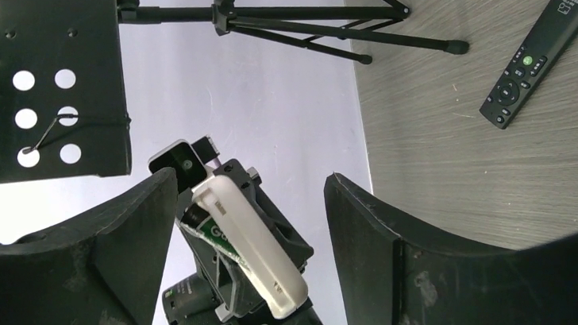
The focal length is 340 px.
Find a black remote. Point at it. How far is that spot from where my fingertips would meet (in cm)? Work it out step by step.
Where the fingertips would meet: at (250, 180), depth: about 14.9 cm
Black remote: at (565, 15), depth: about 31.8 cm
Ahead = object depth - fingertip depth = 31.8 - 14.9 = 16.9 cm
Right of the fingertips: about 29.1 cm
Down from the fingertips: about -13.5 cm
Distance = sqrt(ahead^2 + right^2 + down^2) = sqrt(16.9^2 + 29.1^2 + (-13.5)^2) = 36.3 cm
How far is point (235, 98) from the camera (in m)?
0.729
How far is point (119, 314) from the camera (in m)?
0.088
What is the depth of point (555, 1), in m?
0.325
